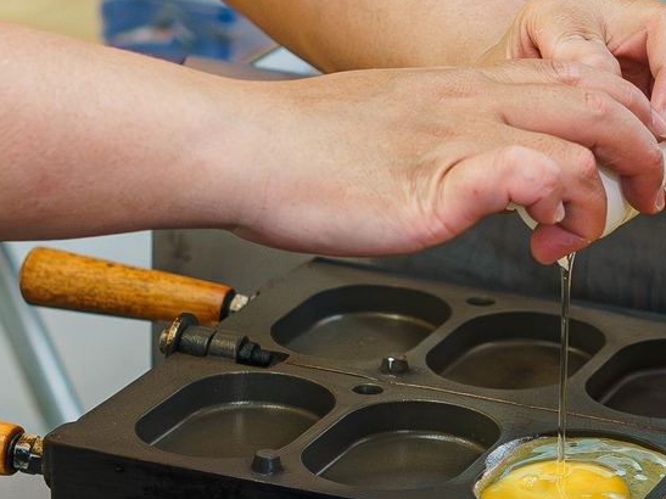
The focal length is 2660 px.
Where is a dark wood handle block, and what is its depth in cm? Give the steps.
Location: (118, 289)
Opposite edges: (21, 274), (228, 306)
Span in the image = sqrt((228 - 21)^2 + (306 - 274)^2) = 209 px
Actual span: about 9.9 cm
Depth = focal length * actual span / span in the image = 2660 * 9.9 / 209 = 126.0 cm
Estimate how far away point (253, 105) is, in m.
1.065
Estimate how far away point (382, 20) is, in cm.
127.4
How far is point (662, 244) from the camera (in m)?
1.292
